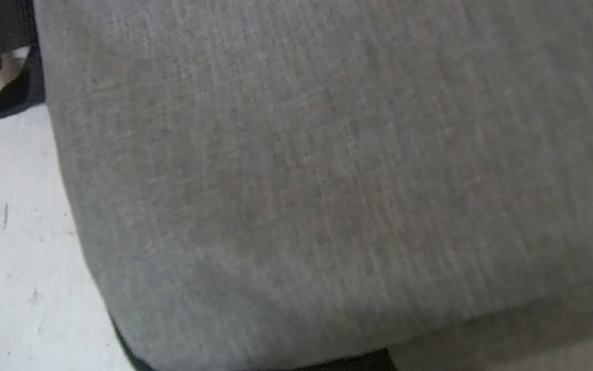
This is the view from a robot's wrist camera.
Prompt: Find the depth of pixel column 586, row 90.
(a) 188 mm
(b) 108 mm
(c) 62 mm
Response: (c)

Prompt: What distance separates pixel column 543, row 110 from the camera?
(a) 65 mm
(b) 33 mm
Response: (a)

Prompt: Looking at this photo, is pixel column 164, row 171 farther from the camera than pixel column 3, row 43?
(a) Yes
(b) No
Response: (b)

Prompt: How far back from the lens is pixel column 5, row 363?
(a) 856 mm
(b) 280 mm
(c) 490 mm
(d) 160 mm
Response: (d)

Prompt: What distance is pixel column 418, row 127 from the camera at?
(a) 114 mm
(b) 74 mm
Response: (b)

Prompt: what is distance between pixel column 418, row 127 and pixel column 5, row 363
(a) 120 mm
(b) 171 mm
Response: (b)

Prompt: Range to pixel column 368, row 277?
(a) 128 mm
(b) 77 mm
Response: (b)

